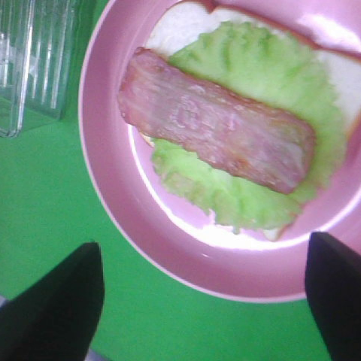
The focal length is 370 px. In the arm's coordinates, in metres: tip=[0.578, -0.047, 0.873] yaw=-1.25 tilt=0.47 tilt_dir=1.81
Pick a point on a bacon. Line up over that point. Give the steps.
Bacon: at (216, 128)
Going straight down, the gripper lands at: (274, 173)
Gap right in the image ~ -0.036 m
Gap up in the image ~ 0.021 m
Image right, in the arm's axes = (cos(yaw), sin(yaw)) = (cos(-1.25), sin(-1.25)) = (0.315, -0.949)
Image up, in the arm's axes = (-sin(yaw), cos(yaw)) = (0.949, 0.315)
Move = gap right * image right + gap up * image up = -0.036 * (0.315, -0.949) + 0.021 * (0.949, 0.315) = (0.009, 0.041) m
Target = tip + move = (0.578, -0.047) + (0.009, 0.041) = (0.587, -0.006) m
Distance to move = sqrt(0.009**2 + 0.041**2) = 0.042 m
Lined up to begin with (within 0.02 m)? 0.042 >= 0.02, so no
